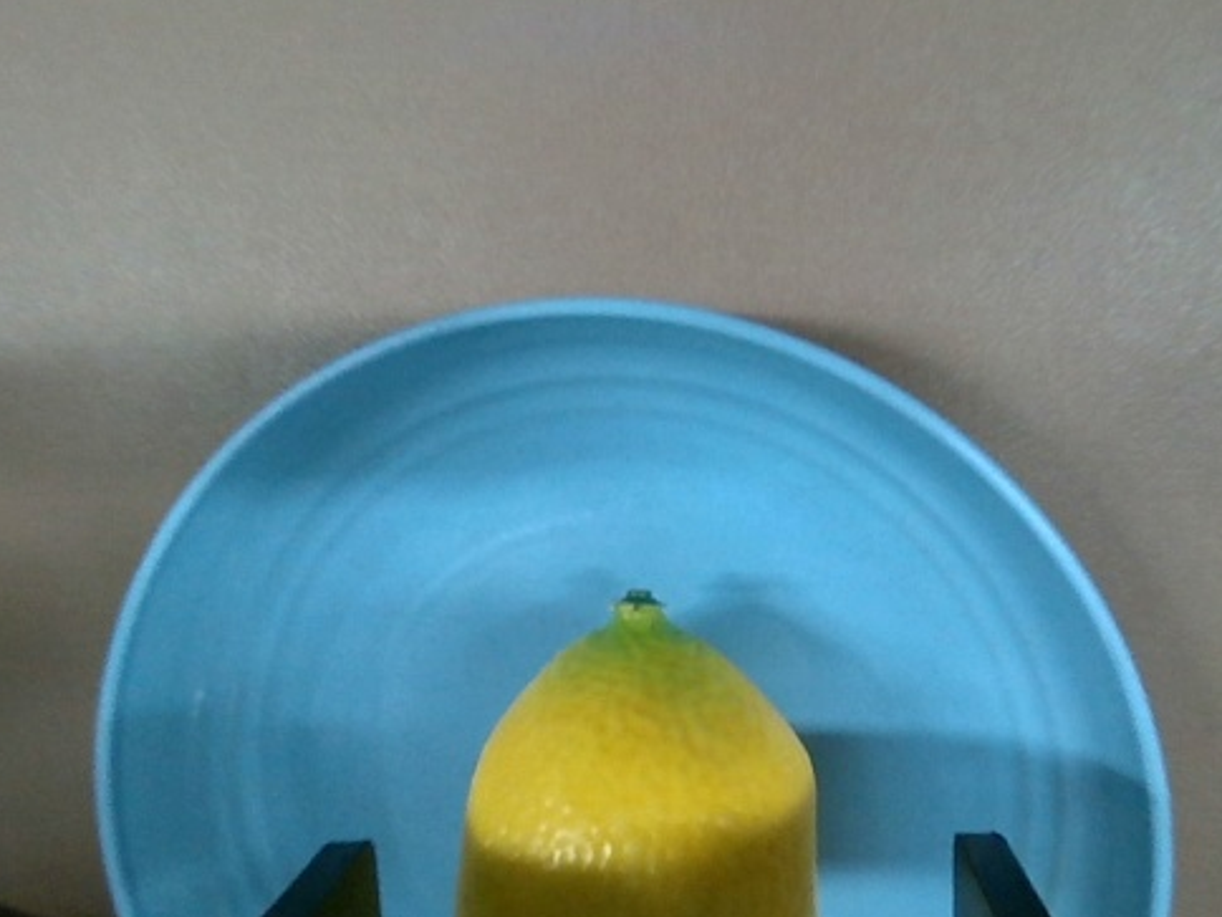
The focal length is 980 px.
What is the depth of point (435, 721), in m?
0.19
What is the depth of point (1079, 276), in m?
0.17
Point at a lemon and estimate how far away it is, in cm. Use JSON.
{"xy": [640, 860], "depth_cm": 13.5}
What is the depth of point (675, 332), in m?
0.16
